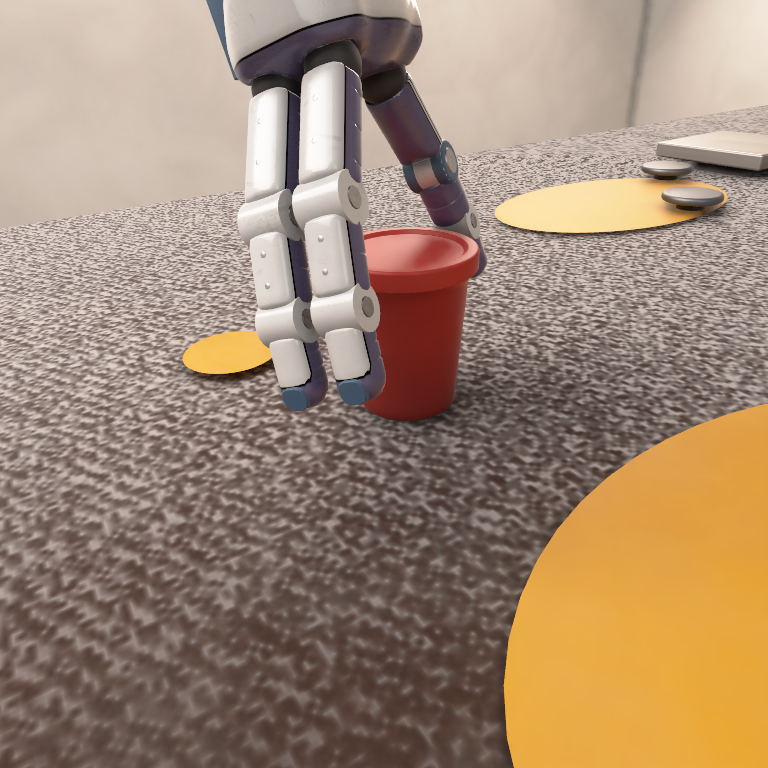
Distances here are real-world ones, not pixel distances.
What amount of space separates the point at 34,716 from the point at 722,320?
0.399 m

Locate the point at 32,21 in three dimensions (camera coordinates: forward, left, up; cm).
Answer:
(168.8, 97.0, 100.0)

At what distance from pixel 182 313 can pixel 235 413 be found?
0.150 m

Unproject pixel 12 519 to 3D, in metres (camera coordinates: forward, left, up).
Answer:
(0.248, 0.151, -0.055)

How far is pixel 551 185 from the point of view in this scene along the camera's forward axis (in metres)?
0.726

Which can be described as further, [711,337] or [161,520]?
[711,337]

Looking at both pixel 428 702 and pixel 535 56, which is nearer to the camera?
pixel 428 702

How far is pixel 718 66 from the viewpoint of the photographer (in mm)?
2638

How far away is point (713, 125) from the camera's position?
1.076m

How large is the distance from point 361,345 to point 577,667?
4.49 inches

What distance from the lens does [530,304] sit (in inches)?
16.47

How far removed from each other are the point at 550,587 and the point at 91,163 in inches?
82.40

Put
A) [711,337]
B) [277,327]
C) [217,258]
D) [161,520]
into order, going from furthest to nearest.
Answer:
[217,258] → [711,337] → [161,520] → [277,327]

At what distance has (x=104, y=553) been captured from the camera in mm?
230

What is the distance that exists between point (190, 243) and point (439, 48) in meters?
2.169

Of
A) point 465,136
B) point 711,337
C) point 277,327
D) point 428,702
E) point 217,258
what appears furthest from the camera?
point 465,136

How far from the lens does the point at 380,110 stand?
10.20 inches

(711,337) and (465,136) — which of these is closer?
(711,337)

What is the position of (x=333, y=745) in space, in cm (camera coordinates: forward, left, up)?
(16.4, 1.4, -9.7)

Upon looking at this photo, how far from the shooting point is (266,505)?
0.250 m

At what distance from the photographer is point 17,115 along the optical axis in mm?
1755

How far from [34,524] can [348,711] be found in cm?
15.4

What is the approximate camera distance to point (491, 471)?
0.862 ft
